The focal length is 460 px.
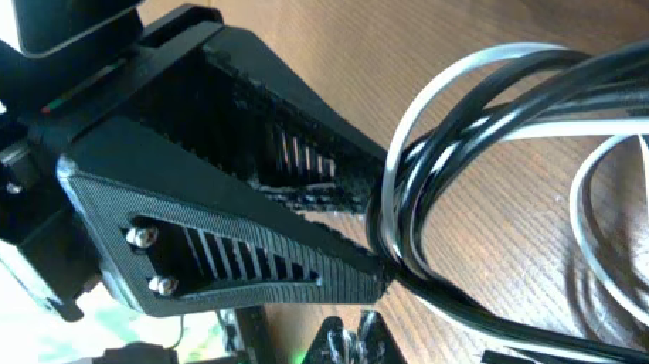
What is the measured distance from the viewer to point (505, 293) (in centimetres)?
19.7

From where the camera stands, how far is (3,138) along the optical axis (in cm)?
11.4

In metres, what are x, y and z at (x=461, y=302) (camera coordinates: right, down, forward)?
(0.035, 0.031, 0.116)

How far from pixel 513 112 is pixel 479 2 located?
151 mm

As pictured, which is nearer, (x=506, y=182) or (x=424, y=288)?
(x=424, y=288)

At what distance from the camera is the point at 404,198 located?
10.7 centimetres

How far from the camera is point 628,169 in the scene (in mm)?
148

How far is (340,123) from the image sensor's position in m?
0.129

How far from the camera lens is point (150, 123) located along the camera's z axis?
0.425 feet

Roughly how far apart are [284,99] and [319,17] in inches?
10.72

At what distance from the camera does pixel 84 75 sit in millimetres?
135

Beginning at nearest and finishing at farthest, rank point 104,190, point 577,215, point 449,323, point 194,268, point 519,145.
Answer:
point 104,190 < point 194,268 < point 577,215 < point 519,145 < point 449,323

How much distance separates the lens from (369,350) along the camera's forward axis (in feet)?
0.254

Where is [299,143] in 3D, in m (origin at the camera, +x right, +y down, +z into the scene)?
(-0.007, -0.011, 0.136)

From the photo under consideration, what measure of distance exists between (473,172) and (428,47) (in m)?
0.077

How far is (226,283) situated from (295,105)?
0.171 feet

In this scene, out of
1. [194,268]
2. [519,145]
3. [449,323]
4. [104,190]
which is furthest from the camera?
[449,323]

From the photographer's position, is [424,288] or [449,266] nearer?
[424,288]

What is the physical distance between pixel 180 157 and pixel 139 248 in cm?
2.7

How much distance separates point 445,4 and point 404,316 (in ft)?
0.569

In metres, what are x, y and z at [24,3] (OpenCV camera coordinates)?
(-0.059, -0.035, 0.093)

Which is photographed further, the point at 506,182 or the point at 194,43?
the point at 506,182

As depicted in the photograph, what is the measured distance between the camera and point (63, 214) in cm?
11.6
